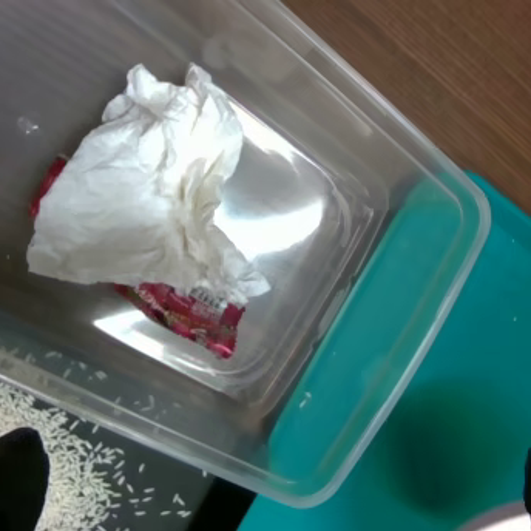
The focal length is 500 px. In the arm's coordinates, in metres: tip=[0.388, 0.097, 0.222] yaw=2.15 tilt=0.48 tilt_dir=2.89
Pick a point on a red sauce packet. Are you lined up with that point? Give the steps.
Red sauce packet: pixel (196, 315)
Where the gripper would land: (165, 297)
Gap right in the image ≈ 0.018 m
Gap up in the image ≈ -0.011 m
Image right, in the arm's axes = (cos(yaw), sin(yaw)) = (cos(2.15), sin(2.15)) = (-0.547, 0.837)
Image up, in the arm's axes = (-sin(yaw), cos(yaw)) = (-0.837, -0.547)
Move = gap right · image right + gap up · image up = 0.018 · (-0.547, 0.837) + (-0.011) · (-0.837, -0.547) = (-0.001, 0.021) m
New position = tip + move = (0.388, 0.097) + (-0.001, 0.021) = (0.387, 0.118) m
Distance to move = √((-0.001)² + 0.021²) = 0.021 m
Lined up (within 0.02 m)? 0.021 ≥ 0.02, so no
